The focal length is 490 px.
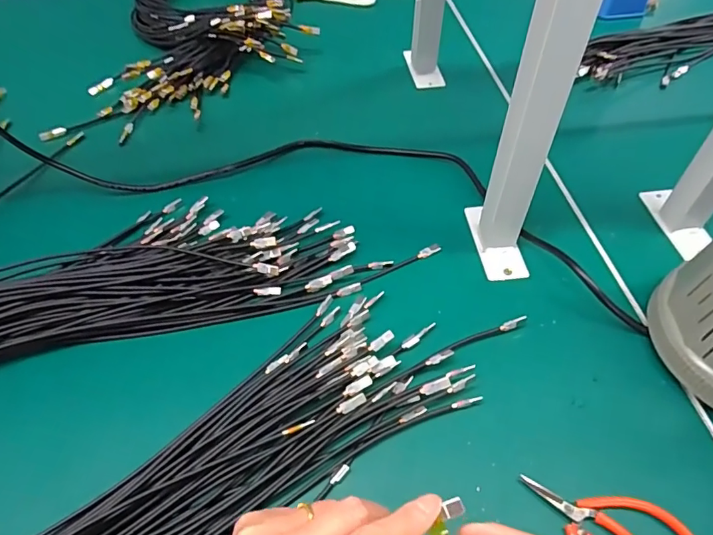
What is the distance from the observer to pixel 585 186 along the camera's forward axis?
550 millimetres

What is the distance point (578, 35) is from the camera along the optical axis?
0.336 m

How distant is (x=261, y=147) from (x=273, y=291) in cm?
26.9

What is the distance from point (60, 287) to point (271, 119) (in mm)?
351

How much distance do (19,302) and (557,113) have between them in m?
0.474

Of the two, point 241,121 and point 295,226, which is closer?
point 295,226

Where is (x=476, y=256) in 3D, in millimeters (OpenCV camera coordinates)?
(117, -9, 482)

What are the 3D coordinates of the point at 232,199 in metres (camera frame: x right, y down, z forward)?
(-0.134, -0.071, 0.537)

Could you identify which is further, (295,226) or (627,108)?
(627,108)

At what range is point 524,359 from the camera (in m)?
0.397

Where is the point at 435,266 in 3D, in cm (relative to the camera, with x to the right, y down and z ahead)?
(7.6, 0.1, 47.5)

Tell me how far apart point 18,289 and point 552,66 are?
47.6 centimetres

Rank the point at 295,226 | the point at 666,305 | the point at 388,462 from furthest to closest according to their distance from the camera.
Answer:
the point at 295,226
the point at 666,305
the point at 388,462

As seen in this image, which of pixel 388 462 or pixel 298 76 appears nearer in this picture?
pixel 388 462

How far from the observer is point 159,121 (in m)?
0.661

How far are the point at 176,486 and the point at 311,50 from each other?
0.613 metres

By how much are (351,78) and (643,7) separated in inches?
18.97

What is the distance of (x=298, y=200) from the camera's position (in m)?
0.535

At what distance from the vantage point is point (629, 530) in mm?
309

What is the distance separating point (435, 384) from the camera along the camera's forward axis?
0.370 metres

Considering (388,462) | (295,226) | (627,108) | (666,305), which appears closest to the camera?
(388,462)

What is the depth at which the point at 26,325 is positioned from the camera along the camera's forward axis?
0.427 meters

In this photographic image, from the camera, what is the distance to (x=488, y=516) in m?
0.320
